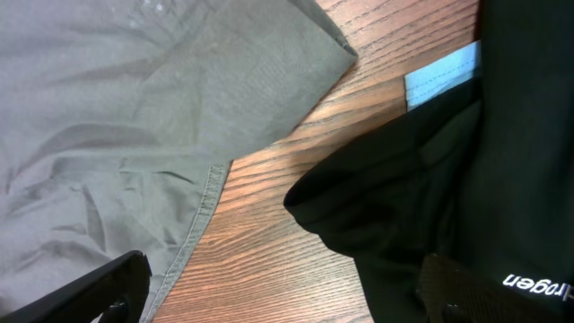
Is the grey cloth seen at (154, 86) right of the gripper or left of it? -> Left
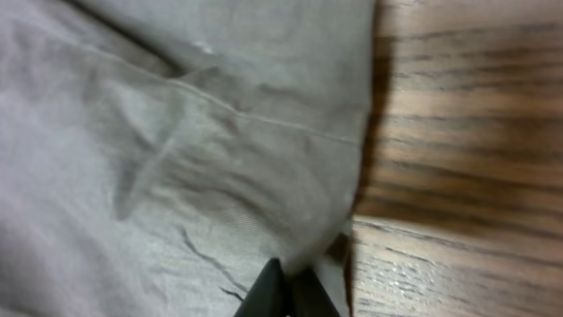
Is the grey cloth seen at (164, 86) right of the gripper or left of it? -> Left
